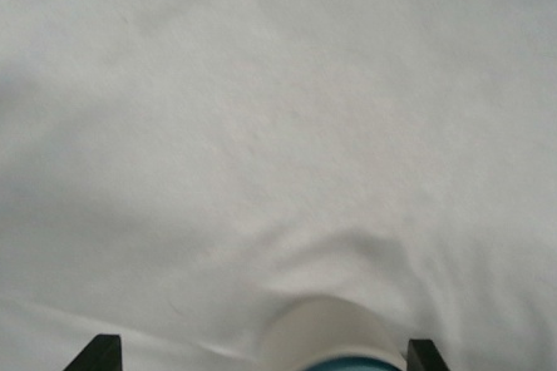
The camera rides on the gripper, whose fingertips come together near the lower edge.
How far to go forward till I'm level with the cloth at column 198, row 102?
About 15 cm.
I need to line up with the cloth at column 198, row 102. How far sideways?
5 cm left.
State the up/down offset of the cloth at column 198, row 102 from the gripper's pointing line in the tool frame.
10 cm up.
